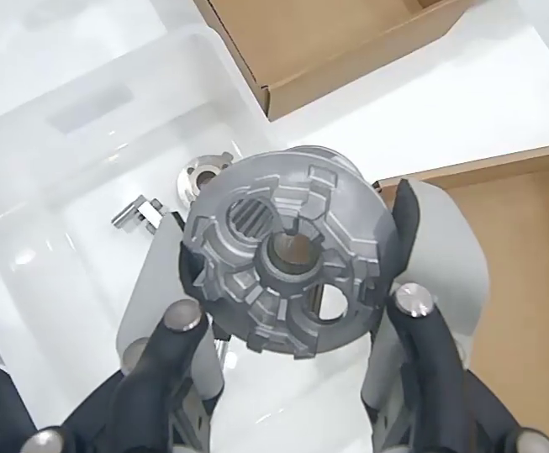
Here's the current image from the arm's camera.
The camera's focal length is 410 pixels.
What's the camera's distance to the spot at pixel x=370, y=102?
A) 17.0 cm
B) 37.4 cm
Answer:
B)
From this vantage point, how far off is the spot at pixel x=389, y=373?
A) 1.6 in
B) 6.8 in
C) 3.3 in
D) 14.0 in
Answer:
C)
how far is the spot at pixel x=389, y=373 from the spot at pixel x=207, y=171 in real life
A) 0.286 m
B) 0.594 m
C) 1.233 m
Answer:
A)
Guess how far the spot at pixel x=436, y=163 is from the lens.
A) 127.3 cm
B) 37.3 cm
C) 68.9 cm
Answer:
B)
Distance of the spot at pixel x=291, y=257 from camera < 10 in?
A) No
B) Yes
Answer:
B)
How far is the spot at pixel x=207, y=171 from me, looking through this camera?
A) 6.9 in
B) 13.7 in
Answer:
B)
